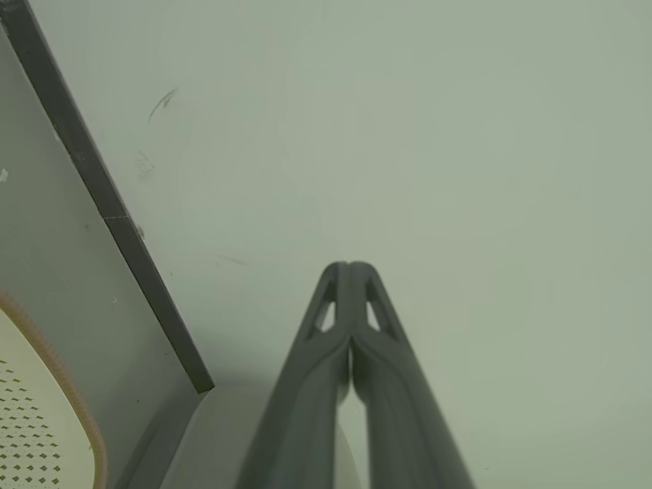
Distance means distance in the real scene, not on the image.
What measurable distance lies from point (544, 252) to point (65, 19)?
0.696 meters

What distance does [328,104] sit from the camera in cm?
52.6

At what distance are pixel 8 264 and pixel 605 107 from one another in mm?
733

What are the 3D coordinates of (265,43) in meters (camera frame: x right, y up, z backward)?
(-0.071, 0.237, -0.497)

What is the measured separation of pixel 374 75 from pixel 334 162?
0.127 m

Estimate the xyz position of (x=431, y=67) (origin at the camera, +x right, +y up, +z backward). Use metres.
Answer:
(0.122, 0.204, -0.476)

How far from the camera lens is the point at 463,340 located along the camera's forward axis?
0.714 meters

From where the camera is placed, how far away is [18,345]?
1.307 ft

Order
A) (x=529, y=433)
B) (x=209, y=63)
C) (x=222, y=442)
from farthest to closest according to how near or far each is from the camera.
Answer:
(x=529, y=433) > (x=222, y=442) > (x=209, y=63)

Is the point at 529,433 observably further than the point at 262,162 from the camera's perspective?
Yes

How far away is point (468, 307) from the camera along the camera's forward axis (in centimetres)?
67.2

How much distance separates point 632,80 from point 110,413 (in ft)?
2.737

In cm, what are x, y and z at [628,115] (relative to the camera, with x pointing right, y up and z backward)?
(35.1, 14.9, -46.0)

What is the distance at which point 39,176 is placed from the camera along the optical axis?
1.915ft

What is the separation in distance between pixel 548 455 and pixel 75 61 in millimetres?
1060

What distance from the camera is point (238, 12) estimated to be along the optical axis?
0.482 m

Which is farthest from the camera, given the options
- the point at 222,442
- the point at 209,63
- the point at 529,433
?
the point at 529,433

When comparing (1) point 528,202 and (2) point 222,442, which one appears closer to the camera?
(1) point 528,202

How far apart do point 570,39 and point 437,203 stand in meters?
0.249

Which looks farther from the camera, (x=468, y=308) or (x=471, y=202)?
(x=468, y=308)

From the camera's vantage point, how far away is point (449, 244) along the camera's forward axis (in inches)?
24.10

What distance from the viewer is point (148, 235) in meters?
0.707

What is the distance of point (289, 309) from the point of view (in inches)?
29.35
